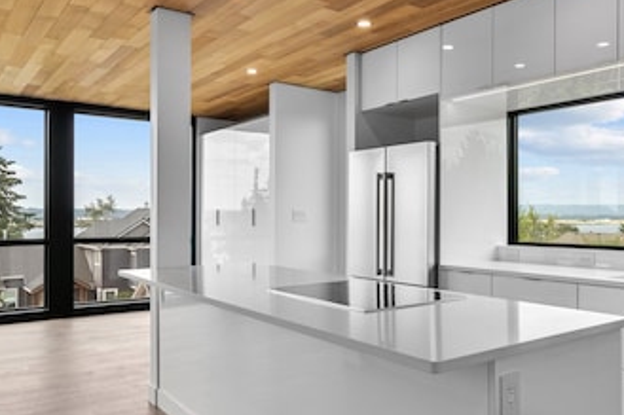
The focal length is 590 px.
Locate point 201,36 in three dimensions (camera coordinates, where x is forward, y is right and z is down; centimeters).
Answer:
(445, -78, -123)

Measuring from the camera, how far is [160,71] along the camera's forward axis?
3.86 m

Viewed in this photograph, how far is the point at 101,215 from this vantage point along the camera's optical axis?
25.0 feet

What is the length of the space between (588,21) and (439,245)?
1700 millimetres

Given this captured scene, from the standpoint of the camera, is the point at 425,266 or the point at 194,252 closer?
the point at 425,266

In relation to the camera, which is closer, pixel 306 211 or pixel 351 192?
pixel 351 192

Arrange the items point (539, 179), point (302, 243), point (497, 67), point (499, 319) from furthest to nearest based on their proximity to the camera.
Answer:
1. point (302, 243)
2. point (539, 179)
3. point (497, 67)
4. point (499, 319)

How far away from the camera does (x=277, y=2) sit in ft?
12.2

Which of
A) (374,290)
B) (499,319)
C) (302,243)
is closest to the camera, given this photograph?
(499,319)

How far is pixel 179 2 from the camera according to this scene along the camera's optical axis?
3.78 meters

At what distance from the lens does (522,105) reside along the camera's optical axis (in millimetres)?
4119

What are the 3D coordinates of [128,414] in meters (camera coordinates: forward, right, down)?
(3.72, -1.11, 1.28)

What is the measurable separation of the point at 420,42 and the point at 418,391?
10.00ft

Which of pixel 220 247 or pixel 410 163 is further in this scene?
pixel 220 247

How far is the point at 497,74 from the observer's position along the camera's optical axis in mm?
3567

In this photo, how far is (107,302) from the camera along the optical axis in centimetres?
754

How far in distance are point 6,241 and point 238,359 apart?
17.0ft

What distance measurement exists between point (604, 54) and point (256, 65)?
2.99 metres

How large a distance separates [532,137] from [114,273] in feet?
17.7

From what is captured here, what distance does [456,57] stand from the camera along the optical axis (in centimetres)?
388

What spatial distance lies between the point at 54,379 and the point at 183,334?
5.54 ft

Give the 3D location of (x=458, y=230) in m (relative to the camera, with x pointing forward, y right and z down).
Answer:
(4.07, 1.04, 0.16)

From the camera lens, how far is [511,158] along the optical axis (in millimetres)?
4413
